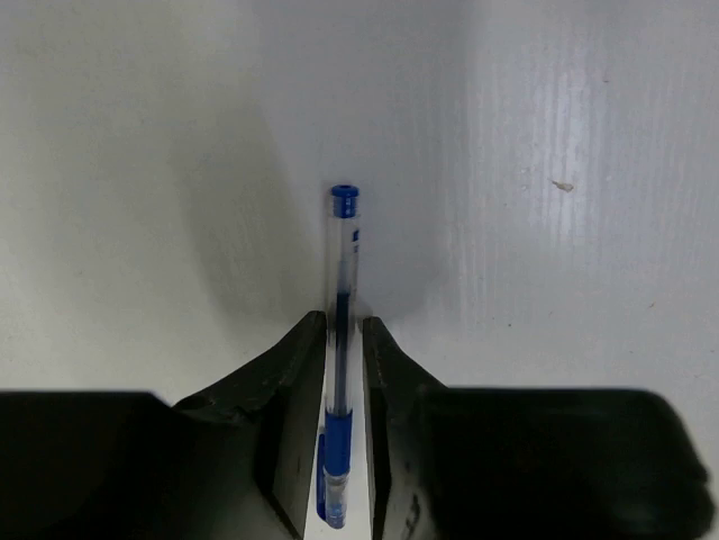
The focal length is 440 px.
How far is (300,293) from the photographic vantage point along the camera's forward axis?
14.5 centimetres

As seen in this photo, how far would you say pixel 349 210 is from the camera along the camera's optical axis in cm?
13.0

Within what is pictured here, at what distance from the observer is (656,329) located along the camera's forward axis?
0.510 ft

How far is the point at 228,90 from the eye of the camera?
0.383 ft

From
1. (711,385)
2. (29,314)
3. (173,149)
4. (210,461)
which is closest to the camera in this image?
(210,461)

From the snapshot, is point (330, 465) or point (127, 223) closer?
point (127, 223)

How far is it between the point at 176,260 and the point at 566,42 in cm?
12.7

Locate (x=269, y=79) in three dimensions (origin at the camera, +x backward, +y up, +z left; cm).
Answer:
(-11.6, 5.1, 2.4)

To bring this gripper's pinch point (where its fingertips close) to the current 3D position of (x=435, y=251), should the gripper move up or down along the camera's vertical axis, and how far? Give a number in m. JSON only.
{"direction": "up", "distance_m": 0.024}

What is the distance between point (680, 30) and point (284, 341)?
0.130 meters

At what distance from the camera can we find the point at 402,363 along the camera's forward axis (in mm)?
98

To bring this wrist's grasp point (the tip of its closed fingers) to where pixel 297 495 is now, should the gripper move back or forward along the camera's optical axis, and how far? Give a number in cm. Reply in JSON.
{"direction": "back", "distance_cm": 3.5}

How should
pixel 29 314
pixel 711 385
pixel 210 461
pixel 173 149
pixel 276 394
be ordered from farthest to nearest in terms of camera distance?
1. pixel 711 385
2. pixel 29 314
3. pixel 173 149
4. pixel 276 394
5. pixel 210 461

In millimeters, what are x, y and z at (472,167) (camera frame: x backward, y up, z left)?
(-128, 31, -33)

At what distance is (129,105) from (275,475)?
10.1 cm

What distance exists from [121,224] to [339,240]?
0.066m

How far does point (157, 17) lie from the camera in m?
0.109

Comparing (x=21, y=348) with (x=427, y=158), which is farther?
(x=21, y=348)

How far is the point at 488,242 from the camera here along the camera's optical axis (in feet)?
0.455

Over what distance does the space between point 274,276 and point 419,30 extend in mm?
81

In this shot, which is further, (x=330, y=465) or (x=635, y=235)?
(x=330, y=465)

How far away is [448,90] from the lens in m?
0.119

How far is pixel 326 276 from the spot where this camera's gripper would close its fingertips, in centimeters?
1.8

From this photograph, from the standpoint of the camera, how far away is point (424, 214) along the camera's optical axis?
0.134 m

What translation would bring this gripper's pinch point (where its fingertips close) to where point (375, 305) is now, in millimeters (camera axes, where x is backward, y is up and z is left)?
(2, 6, -11)

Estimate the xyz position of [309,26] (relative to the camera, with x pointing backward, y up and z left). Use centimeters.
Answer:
(-11.1, 6.3, 1.3)
